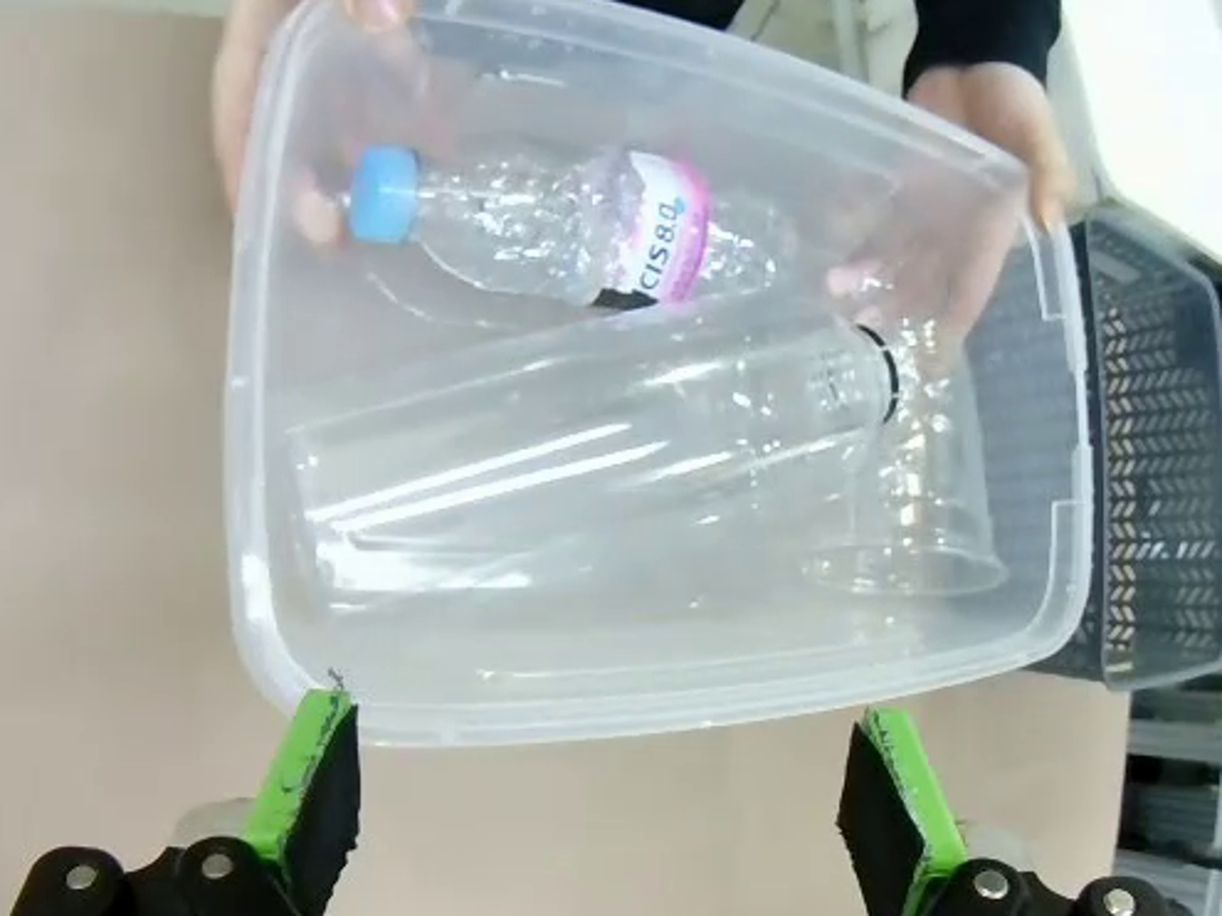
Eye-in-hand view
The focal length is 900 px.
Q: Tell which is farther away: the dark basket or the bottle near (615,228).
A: dark basket
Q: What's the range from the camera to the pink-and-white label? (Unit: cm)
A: 30.4
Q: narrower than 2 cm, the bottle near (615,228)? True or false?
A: false
